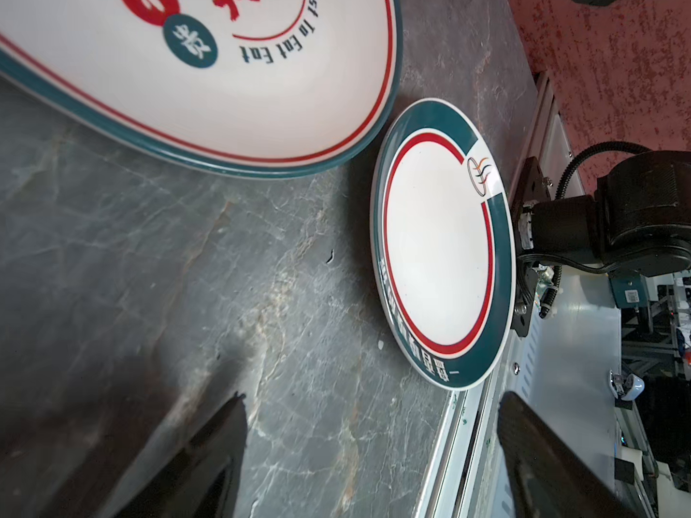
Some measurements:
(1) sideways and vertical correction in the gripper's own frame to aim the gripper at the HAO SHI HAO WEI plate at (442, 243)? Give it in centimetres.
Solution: Shift 4.9 cm to the right and 2.7 cm down.
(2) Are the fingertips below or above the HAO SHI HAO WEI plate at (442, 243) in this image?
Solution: The fingertips appear below the HAO SHI HAO WEI plate at (442, 243) in the image.
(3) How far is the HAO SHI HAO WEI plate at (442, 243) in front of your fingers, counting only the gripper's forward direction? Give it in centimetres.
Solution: Something like 13.9 cm.
